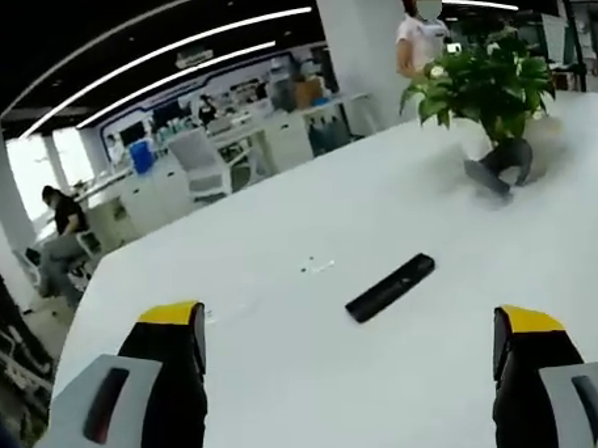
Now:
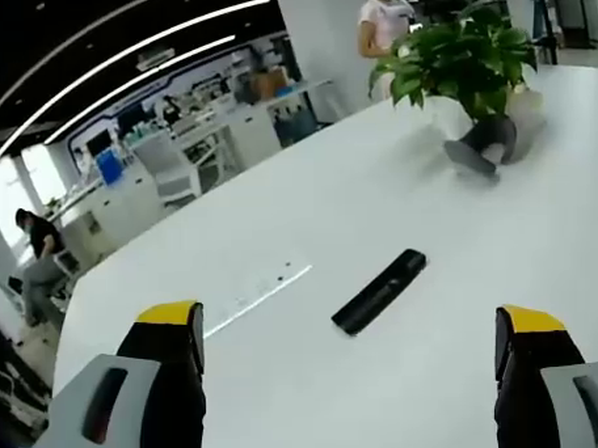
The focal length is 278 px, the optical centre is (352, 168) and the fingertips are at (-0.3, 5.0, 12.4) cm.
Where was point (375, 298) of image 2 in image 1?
[386, 293]
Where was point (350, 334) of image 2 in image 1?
[361, 323]
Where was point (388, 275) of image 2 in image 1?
[400, 274]
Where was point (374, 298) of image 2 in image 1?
[385, 292]
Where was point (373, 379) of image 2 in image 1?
[374, 364]
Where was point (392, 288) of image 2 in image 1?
[403, 285]
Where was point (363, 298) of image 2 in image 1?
[376, 291]
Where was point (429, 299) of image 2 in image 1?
[436, 298]
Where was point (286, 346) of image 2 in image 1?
[299, 330]
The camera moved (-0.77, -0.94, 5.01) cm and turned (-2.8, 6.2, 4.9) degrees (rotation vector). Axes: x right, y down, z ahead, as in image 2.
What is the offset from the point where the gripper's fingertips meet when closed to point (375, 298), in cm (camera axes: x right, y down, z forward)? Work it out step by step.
In image 1: (386, 293)
Lens distortion: small
With the camera's turn undone = (386, 293) rotated by (2.8, -6.2, -4.9) degrees = (365, 274)
Shift in y = 274 - 298 = -24 px
Pixels from centre = 274 - 168 = 106 px
Depth = (focal length * move down - pixels from centre * move ahead) / shift = (278 * (-0.94) - 106 * 5.01) / (-24) = (-261.32 - 531.06) / (-24) = -792.38 / (-24) = 33.0 cm
Right of the camera ~ 2.9 cm
Down from the camera ~ 16.9 cm
From the fingertips = (right, down, depth) - fingertips = (2.9, 16.9, 33.0) - (-0.3, 5.0, 12.4) = (3.2, 11.9, 20.6) cm
Between the fingers? no
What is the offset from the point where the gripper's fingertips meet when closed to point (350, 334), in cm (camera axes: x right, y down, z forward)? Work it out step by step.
In image 1: (361, 323)
Lens distortion: too large to triangulate
Depth by eye ~ 28.9 cm
Right of the camera ~ -0.2 cm
Down from the camera ~ 19.9 cm
From the fingertips = (right, down, depth) - fingertips = (-0.2, 19.9, 28.9) - (-0.3, 5.0, 12.4) = (0.1, 14.9, 16.5) cm
Between the fingers? no
